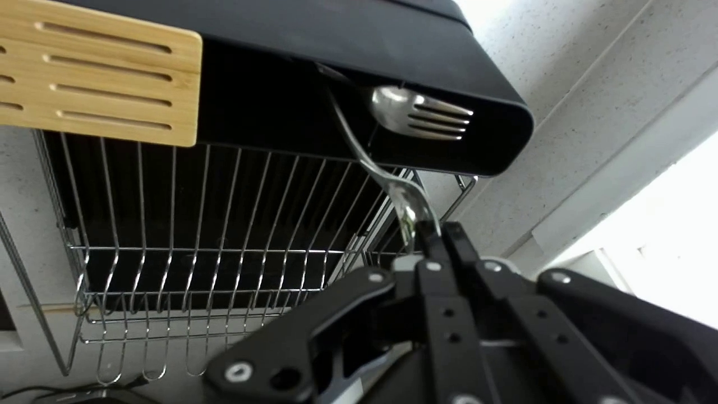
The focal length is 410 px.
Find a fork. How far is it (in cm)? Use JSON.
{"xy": [417, 112], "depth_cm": 22.0}
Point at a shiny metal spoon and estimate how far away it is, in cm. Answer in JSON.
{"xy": [413, 205], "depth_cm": 16.3}
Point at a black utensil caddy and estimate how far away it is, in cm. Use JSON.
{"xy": [359, 33], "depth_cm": 22.7}
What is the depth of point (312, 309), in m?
0.104
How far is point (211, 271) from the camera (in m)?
0.476
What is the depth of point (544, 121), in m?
0.530
